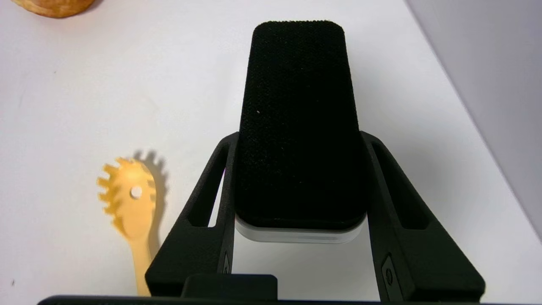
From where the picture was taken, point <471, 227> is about two hundred twenty-nine millimetres away.
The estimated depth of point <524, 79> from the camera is one hundred ninety-six millimetres.
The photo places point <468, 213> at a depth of two hundred thirty-two millimetres.
